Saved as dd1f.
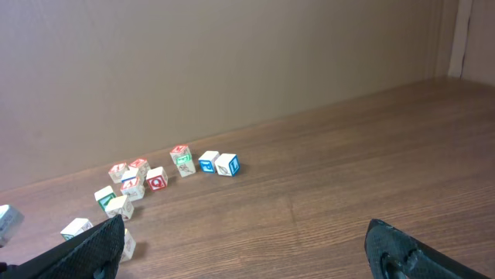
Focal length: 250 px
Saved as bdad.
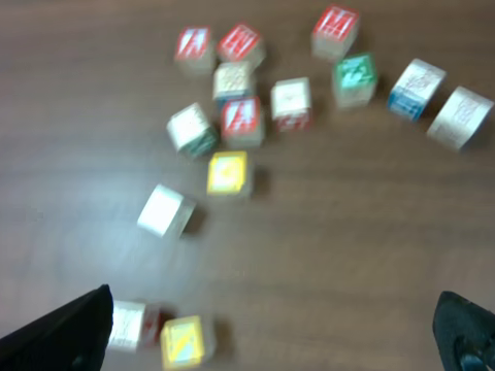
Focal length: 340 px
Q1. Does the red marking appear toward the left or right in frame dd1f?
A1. Left.

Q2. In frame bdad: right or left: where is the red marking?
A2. Right.

